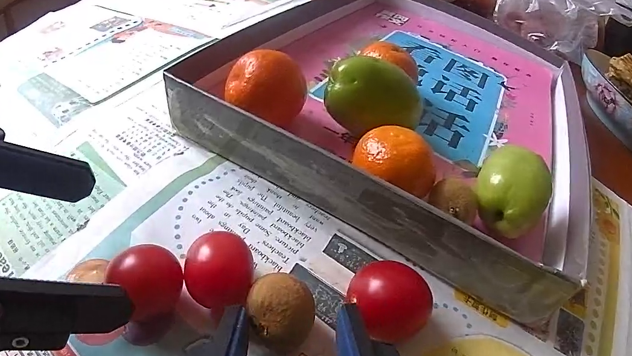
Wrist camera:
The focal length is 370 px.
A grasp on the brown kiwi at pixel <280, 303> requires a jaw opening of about 2.5 centimetres.
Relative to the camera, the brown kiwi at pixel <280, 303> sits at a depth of 12.2 centimetres.
